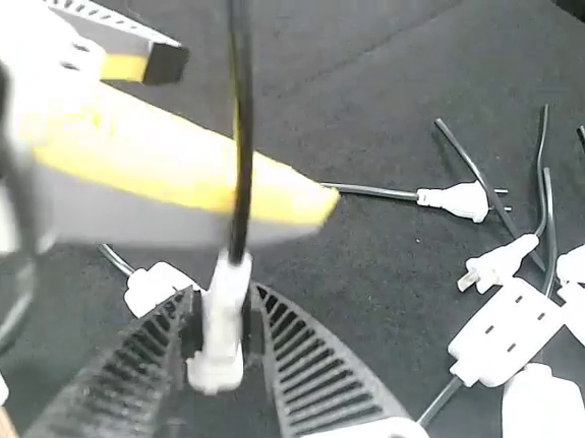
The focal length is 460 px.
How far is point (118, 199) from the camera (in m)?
0.098
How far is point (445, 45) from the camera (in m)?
0.363
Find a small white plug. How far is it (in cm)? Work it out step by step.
Pixel: (488, 269)
Edge pixels: (493, 250), (505, 279)
Apparent size = sqrt((505 - 493)^2 + (279 - 250)^2) = 31 px
True size: about 1.8 cm
Distance from the camera = focal length * true size / apparent size = 460 * 1.8 / 31 = 26.7 cm
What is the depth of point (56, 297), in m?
0.246
